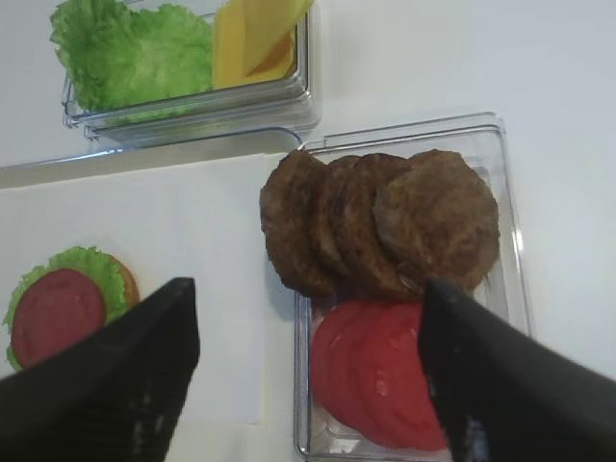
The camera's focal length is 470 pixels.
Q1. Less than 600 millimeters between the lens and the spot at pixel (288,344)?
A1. yes

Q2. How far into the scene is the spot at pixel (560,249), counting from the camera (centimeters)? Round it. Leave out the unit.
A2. 30

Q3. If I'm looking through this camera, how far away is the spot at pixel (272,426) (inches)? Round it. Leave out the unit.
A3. 13

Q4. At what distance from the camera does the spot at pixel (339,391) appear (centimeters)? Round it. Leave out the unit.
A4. 28

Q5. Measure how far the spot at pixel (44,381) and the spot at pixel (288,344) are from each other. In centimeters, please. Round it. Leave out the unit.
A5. 27

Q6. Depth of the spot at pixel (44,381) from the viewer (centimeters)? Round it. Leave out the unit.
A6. 7

